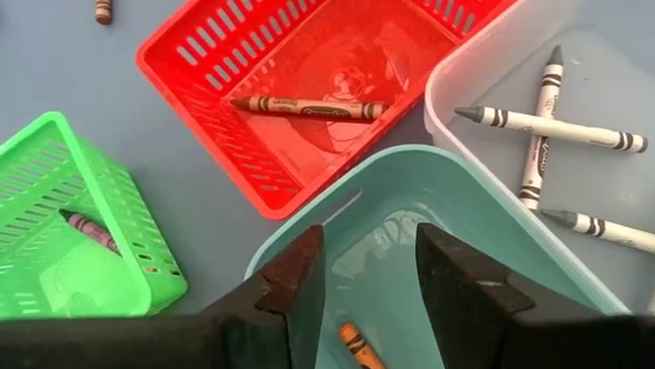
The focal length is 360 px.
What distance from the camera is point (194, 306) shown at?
0.204m

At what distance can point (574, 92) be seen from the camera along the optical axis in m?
0.185

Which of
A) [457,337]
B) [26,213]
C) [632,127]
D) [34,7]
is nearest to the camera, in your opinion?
[457,337]

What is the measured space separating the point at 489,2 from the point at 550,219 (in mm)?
108

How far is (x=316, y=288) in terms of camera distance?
0.086m

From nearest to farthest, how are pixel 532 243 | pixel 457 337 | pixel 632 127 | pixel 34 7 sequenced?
pixel 457 337 → pixel 532 243 → pixel 632 127 → pixel 34 7

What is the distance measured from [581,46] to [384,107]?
10.8 centimetres

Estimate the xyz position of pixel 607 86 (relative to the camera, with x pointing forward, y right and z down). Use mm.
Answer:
(182, 143, -50)

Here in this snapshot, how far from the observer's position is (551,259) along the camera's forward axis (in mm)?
122

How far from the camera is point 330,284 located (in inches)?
7.47

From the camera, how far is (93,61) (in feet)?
0.831

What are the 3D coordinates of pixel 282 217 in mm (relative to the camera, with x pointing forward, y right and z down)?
(144, -18, 13)

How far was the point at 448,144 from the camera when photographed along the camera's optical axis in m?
0.134

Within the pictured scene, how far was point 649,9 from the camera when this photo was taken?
18.5 cm

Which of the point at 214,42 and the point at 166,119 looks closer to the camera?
the point at 214,42

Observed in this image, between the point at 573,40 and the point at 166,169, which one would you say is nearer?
the point at 573,40

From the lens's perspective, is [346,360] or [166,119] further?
[166,119]

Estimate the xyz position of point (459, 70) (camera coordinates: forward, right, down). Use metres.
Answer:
(0.151, 0.056, -0.048)

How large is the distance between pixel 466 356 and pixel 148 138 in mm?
222

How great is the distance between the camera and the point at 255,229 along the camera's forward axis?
0.206 metres

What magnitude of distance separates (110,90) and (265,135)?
0.392 ft

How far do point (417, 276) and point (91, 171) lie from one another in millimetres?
164

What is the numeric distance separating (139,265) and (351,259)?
0.324 ft
